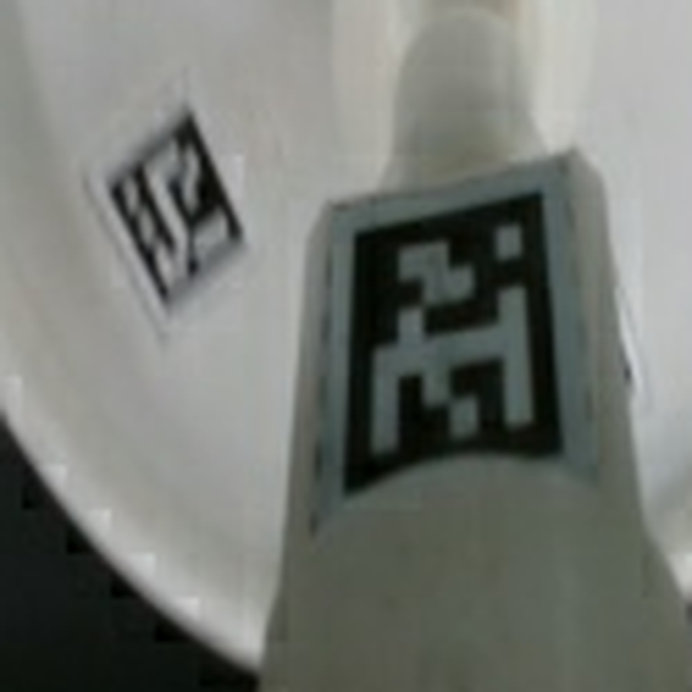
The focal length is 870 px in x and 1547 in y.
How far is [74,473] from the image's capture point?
7.71 inches

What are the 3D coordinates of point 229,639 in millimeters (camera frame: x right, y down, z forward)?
(-28, 40, 215)

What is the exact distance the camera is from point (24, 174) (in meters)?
0.183

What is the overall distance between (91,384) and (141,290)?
1.6 centimetres

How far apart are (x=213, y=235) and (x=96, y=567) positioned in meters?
0.062

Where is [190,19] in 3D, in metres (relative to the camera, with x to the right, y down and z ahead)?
(-0.030, -0.036, 0.176)

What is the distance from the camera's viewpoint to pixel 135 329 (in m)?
0.198

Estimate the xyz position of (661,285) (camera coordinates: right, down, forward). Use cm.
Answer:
(7.1, -0.8, 19.2)

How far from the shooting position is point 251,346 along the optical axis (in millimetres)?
199

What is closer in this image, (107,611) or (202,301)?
(202,301)

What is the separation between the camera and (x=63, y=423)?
7.63 inches

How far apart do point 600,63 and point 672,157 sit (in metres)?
0.021

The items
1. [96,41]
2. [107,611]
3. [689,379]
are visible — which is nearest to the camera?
[96,41]

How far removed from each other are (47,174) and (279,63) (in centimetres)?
4.9

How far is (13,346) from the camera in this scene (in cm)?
18.6

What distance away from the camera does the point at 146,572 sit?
8.09 inches

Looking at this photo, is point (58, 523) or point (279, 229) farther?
point (58, 523)

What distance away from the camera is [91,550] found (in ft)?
0.720

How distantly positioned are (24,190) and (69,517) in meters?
0.052

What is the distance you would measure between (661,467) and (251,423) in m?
0.099

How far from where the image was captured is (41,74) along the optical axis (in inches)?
7.06

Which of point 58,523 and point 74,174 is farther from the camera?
point 58,523

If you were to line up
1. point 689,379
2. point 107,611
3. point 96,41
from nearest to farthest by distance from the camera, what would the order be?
1. point 96,41
2. point 689,379
3. point 107,611
